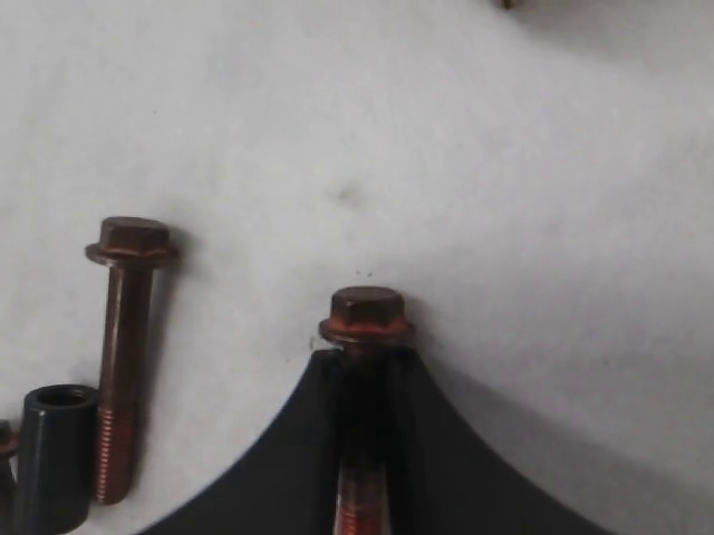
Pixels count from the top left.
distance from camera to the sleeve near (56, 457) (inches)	5.2
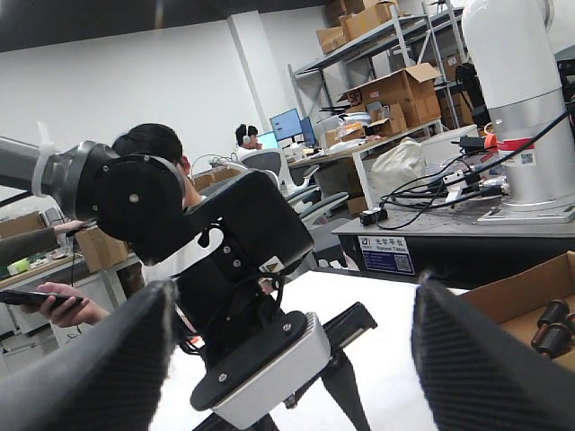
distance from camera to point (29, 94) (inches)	135.7
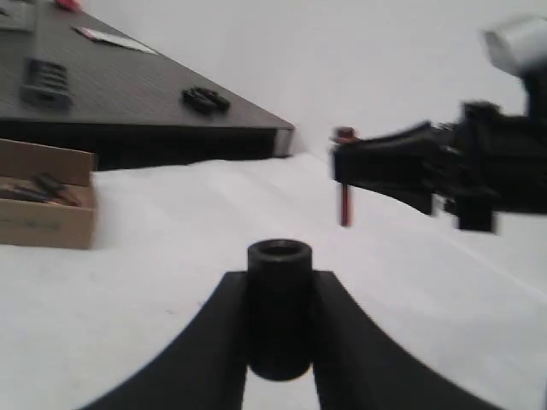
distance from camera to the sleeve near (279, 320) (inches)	4.1
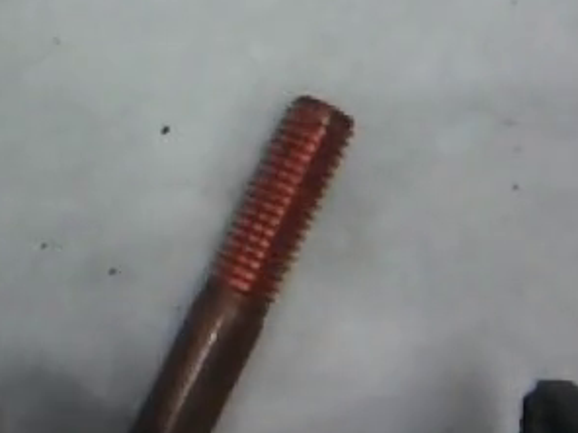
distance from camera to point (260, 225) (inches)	4.8
